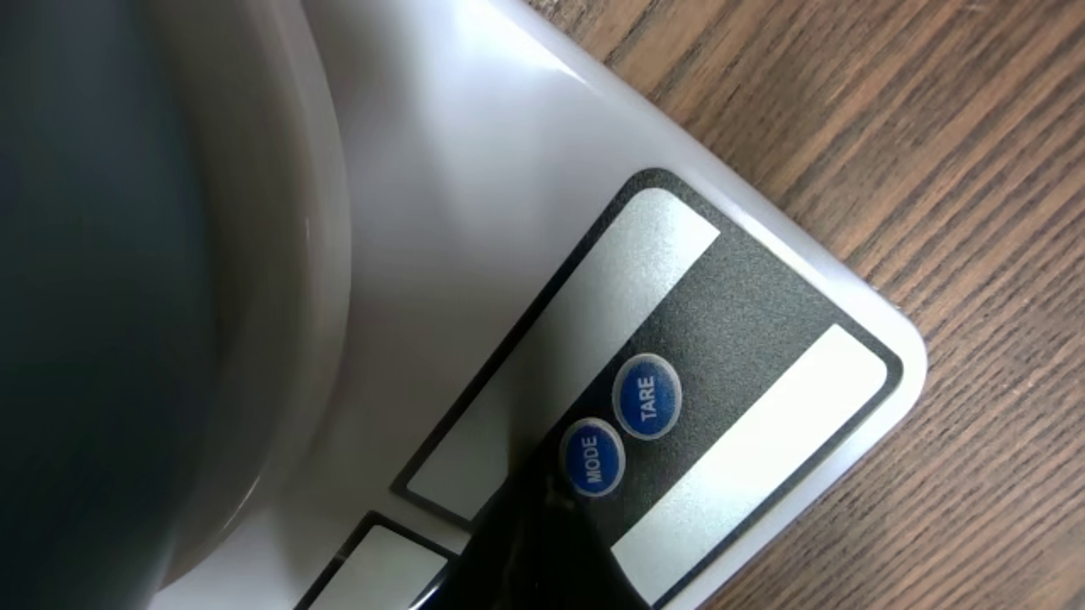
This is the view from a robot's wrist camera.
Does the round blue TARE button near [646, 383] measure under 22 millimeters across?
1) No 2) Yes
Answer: 2
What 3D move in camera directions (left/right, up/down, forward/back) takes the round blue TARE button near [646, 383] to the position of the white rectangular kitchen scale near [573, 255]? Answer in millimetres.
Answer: 12 millimeters left, 20 millimeters up and 7 millimeters back
